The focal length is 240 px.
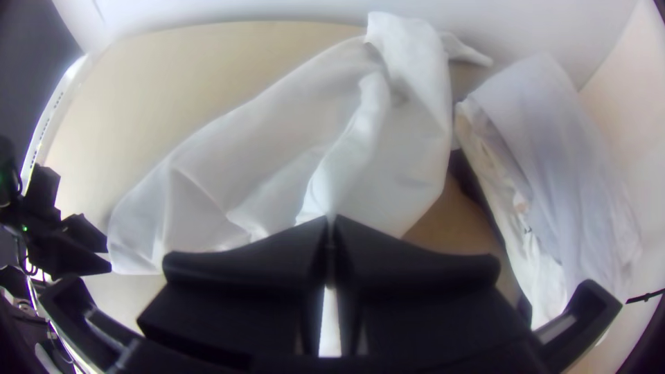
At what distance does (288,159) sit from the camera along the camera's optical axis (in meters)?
0.214

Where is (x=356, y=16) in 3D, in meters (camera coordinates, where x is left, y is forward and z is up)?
(-0.055, 0.492, 0.340)

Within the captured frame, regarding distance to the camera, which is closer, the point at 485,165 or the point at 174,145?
the point at 485,165

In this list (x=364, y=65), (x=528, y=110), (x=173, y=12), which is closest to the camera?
(x=528, y=110)

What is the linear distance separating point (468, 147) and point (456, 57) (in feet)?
0.683

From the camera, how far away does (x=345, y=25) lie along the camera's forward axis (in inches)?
14.10

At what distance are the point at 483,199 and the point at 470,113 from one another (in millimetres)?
88

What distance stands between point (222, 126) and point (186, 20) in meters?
0.627

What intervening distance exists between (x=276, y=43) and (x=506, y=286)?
0.456 meters

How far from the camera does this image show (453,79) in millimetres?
305

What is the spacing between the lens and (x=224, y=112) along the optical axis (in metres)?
0.280

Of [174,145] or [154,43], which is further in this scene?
[154,43]

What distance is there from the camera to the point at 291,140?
21.9cm

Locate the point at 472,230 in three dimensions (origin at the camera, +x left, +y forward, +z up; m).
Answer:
(-0.149, 0.215, -0.076)

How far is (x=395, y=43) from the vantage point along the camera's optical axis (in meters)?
0.249

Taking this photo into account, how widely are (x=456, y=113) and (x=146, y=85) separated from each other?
47.7 cm

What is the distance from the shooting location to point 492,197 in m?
0.193

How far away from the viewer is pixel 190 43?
0.358 meters

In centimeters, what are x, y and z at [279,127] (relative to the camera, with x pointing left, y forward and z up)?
(5.1, 22.0, 2.9)

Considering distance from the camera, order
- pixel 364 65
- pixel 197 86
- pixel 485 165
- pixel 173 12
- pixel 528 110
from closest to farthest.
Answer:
pixel 528 110 < pixel 485 165 < pixel 364 65 < pixel 197 86 < pixel 173 12

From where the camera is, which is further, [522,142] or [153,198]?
[153,198]

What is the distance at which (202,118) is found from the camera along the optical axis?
0.906 feet

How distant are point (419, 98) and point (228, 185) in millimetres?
200
